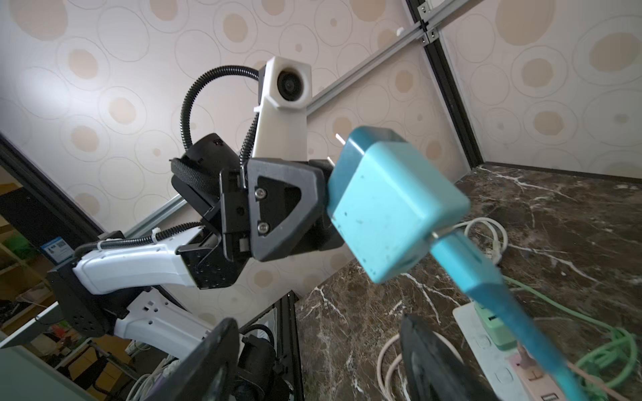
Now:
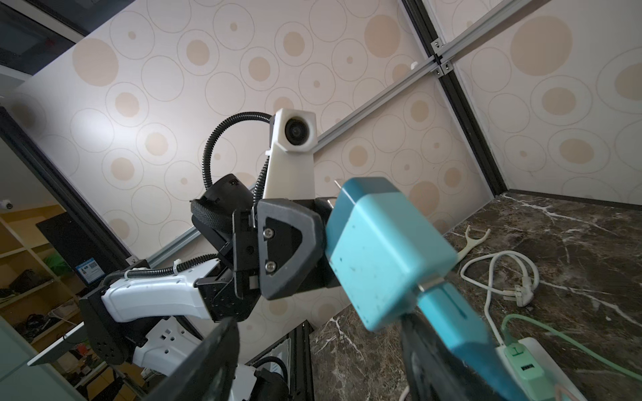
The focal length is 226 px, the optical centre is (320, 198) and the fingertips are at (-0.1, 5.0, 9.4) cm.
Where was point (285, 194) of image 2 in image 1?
[277, 154]
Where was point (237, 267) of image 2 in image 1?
[226, 228]
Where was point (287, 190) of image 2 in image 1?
[279, 150]
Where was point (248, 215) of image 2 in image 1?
[237, 175]
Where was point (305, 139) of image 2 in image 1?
[299, 94]
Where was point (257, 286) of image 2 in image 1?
[247, 248]
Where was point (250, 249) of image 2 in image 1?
[240, 210]
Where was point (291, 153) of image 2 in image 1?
[283, 110]
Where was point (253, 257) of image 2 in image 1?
[243, 219]
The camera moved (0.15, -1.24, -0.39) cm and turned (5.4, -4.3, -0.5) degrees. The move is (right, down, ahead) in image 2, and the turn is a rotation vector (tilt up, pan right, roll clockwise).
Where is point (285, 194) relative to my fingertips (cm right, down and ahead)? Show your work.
Match in image 1: (277, 154)
Lens distortion: small, but non-square pixels can throw off triangulation
Depth by eye ≈ 19.0 cm
Right of the camera = (x − centre x) × depth ÷ focal length = (285 − 320) × 19.0 ÷ 226 = -2.9 cm
Down from the camera = (y − centre y) × depth ÷ focal length = (194 − 198) × 19.0 ÷ 226 = -0.3 cm
Offset = (right, down, depth) − fingertips = (-2.9, -0.3, 19.0) − (-0.1, 5.0, 9.4) = (-2.8, -5.3, 9.6) cm
Between the fingers? no
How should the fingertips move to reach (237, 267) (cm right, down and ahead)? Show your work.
Match in image 1: (226, 228)
Lens distortion: small, but non-square pixels can throw off triangulation
Depth by eye ≈ 16.3 cm
Right of the camera ≈ -6.0 cm
Down from the camera ≈ 4.7 cm
Offset = (right, down, depth) − fingertips = (-6.0, 4.7, 16.3) − (-0.1, 5.0, 9.4) = (-5.9, -0.3, 6.9) cm
Between the fingers? no
